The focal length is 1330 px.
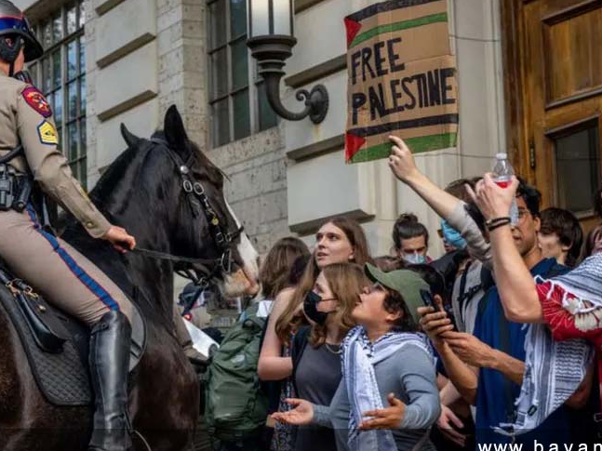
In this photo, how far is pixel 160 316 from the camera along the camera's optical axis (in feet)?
22.4

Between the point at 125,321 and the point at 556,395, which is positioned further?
the point at 125,321

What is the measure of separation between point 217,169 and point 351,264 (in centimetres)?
153

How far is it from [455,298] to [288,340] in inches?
41.8

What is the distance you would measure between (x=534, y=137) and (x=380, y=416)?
4.94 metres

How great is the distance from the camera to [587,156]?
9.05 meters

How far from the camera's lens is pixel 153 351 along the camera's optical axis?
6331 millimetres

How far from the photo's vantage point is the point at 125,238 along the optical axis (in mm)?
6337

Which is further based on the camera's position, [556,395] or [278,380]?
[278,380]

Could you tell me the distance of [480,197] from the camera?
171 inches

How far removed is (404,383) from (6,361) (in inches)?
64.1

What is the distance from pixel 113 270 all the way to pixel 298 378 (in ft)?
3.59

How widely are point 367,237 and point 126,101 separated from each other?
4539mm

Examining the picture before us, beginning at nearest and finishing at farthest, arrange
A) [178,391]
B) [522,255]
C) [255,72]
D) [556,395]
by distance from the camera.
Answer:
[556,395], [522,255], [178,391], [255,72]

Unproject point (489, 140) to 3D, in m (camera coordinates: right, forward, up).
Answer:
(1.38, 9.74, 0.62)

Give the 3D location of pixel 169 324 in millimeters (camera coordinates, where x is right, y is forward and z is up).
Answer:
(-689, 6945, -518)

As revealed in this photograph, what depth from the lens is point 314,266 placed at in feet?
22.9

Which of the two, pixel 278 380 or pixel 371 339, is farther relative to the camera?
pixel 278 380

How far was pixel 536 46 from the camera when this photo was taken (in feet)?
31.3

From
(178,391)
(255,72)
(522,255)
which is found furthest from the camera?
(255,72)

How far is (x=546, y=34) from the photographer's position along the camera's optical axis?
30.9ft

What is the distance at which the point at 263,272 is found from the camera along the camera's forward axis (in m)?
7.67

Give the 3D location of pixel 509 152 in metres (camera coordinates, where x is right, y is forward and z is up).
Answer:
(1.51, 9.68, 0.53)
